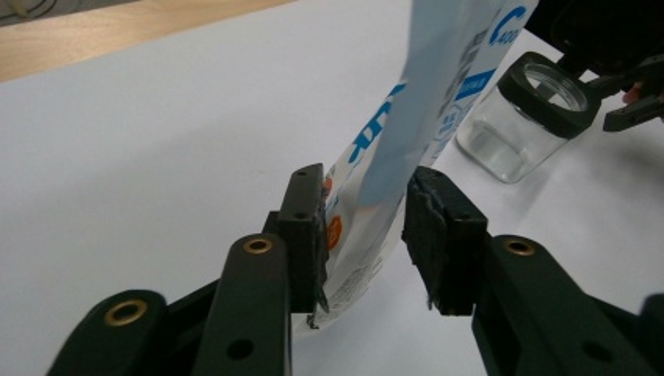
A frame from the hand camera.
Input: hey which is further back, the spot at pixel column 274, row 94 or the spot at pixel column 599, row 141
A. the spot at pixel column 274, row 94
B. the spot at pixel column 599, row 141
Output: B
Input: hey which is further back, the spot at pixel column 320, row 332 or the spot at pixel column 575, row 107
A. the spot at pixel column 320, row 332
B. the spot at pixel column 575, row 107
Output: B
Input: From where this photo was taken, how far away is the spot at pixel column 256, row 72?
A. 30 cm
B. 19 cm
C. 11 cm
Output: A
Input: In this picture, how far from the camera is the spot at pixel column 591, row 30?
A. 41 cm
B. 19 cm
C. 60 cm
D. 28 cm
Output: D
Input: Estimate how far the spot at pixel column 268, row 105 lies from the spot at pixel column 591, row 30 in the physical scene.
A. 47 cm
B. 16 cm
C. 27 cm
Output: C
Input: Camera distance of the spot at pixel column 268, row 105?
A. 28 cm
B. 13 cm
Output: A
